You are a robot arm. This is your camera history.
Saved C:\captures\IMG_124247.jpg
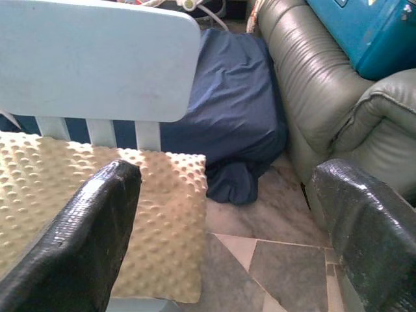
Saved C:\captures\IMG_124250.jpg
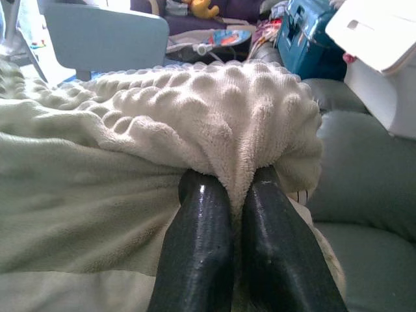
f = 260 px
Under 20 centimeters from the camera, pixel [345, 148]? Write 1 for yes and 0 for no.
0
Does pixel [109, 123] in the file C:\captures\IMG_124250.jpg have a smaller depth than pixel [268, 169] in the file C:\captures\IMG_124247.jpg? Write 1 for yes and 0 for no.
1
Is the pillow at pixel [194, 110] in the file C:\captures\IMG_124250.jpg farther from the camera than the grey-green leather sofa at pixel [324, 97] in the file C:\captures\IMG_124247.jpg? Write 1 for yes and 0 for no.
0
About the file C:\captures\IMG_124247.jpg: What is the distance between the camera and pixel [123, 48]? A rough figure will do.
42 centimeters
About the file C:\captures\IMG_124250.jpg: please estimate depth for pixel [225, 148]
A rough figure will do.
8 centimeters
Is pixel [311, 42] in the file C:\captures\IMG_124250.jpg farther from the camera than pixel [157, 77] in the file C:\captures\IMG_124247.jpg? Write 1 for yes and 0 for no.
1
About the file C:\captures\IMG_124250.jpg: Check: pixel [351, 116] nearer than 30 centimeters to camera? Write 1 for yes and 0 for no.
0
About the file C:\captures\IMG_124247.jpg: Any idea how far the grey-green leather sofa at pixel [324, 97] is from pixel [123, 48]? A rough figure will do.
52 centimeters
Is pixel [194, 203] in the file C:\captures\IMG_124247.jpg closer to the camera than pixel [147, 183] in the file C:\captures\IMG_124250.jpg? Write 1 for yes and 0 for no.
0
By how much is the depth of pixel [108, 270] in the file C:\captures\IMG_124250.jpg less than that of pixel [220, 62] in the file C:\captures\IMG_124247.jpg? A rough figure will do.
96 centimeters
